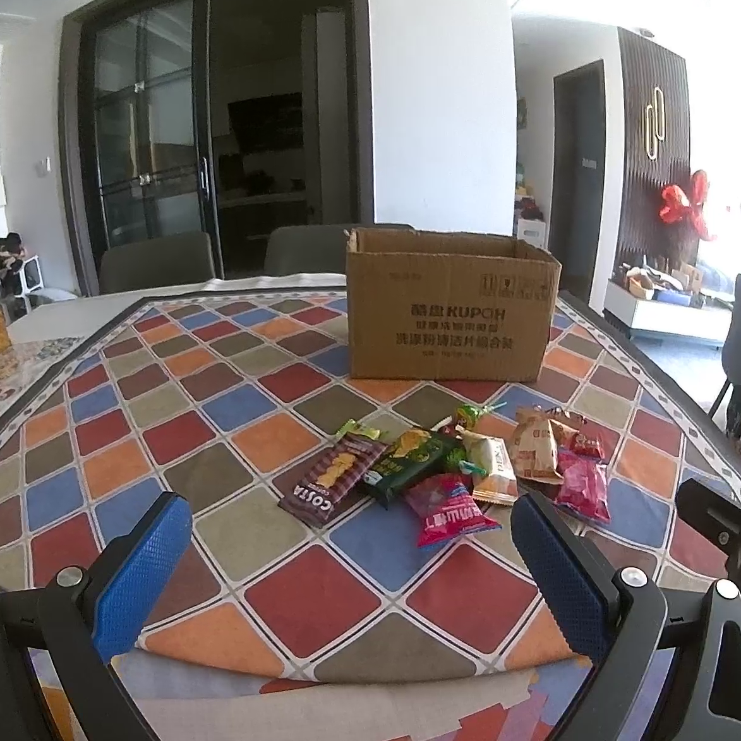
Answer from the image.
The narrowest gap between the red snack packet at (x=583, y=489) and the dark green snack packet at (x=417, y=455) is 91 millimeters.
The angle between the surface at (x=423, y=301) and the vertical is 3°.
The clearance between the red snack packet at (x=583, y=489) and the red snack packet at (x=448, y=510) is 63 millimeters.
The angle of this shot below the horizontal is 29°.
